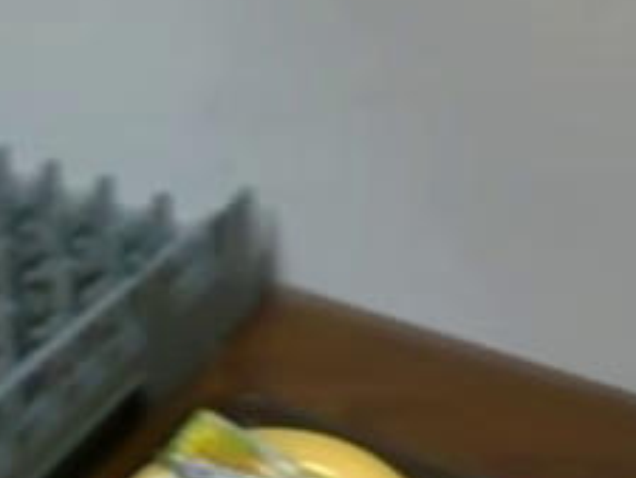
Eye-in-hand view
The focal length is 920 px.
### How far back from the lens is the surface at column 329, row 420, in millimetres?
That's 623 millimetres.

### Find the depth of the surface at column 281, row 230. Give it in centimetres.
73.1 centimetres from the camera.

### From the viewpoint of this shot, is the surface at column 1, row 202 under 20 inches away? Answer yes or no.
No.

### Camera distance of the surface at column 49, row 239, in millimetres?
777 millimetres from the camera.

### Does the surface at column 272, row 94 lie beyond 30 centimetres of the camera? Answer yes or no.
Yes.

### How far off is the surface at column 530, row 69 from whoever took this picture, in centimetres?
57.4 centimetres from the camera.

